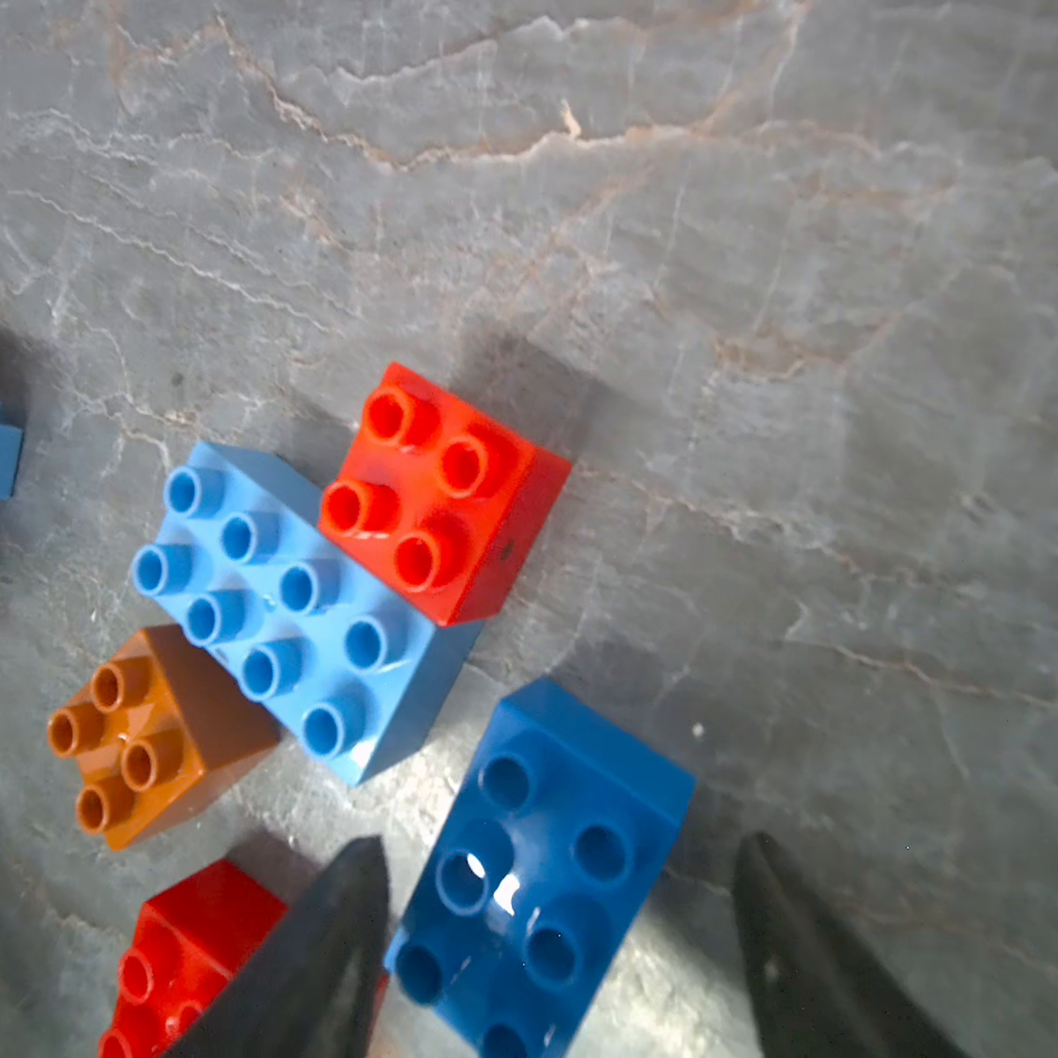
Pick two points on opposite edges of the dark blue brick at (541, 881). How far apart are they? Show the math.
Real size ≈ 3.1 cm
Edges: (440, 834), (632, 923)
Size in the image = √((632 - 440)² + (923 - 834)²) = 212 px
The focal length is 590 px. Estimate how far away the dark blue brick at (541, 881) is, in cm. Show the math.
Depth = focal length · real size / size in the image = 590 · 3.1 / 212 = 8.6 cm
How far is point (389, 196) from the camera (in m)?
0.13
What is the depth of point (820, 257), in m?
0.10
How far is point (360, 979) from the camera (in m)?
0.08
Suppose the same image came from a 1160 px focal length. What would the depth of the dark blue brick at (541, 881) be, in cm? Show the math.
Depth = focal length · real size / size in the image = 1160 · 3.1 / 212 = 17.0 cm
